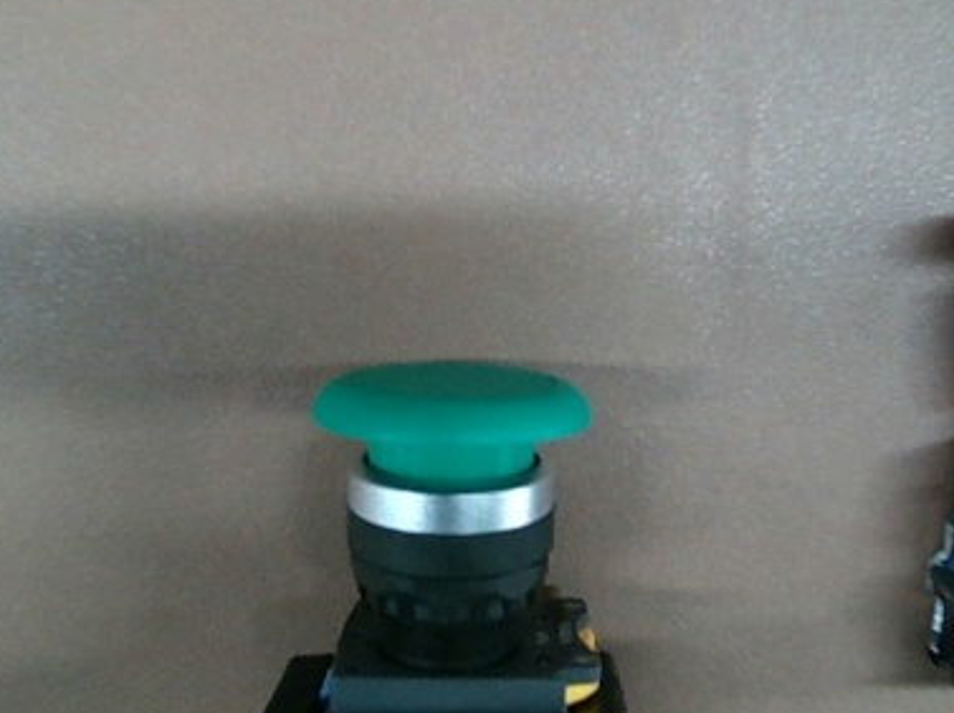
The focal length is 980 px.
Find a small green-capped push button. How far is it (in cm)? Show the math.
Location: (449, 428)
Endpoints: (325, 427), (583, 427)
Size in pixels = 583 − 325 = 258 px
True size ≈ 3.5 cm
Distance = focal length × true size ÷ size in pixels = 980 × 3.5 ÷ 258 = 13.3 cm
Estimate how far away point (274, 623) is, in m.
0.162
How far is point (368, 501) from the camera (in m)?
0.130
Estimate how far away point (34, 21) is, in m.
0.151
